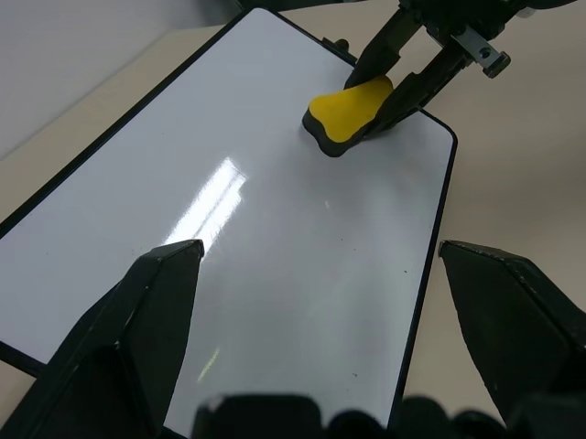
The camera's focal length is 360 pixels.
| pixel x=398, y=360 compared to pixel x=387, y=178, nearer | Pixel x=398, y=360 |
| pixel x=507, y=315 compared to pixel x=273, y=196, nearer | Pixel x=507, y=315 |
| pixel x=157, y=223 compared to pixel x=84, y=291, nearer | Pixel x=84, y=291 |
